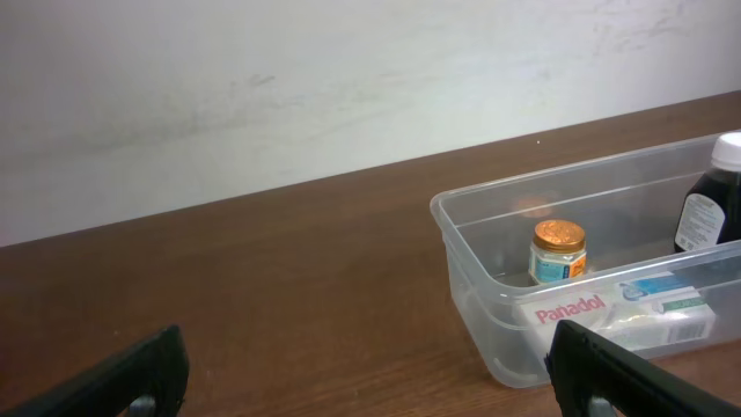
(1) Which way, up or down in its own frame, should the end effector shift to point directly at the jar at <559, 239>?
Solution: down
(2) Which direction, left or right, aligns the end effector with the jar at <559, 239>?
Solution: right
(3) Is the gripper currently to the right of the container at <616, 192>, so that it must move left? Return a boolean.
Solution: false
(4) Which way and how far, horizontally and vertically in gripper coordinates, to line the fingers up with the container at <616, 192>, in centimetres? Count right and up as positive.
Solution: (21.9, -6.2)
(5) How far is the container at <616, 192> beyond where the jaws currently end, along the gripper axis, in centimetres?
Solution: 23.6
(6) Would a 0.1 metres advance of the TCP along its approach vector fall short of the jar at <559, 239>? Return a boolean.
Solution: true
